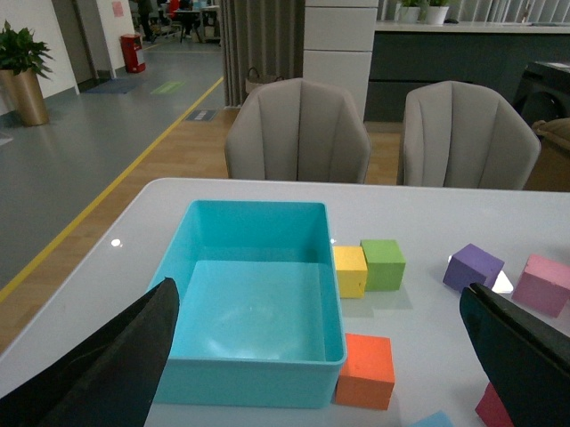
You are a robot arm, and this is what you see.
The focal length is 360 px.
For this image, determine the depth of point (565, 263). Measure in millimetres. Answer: about 657 mm
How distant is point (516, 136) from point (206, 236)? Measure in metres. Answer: about 0.893 m
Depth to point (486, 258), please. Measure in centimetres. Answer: about 56.4 cm
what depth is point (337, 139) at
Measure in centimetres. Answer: about 99.5 cm
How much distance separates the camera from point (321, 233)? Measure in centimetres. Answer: about 60.2 cm
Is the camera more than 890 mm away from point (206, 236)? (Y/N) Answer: N
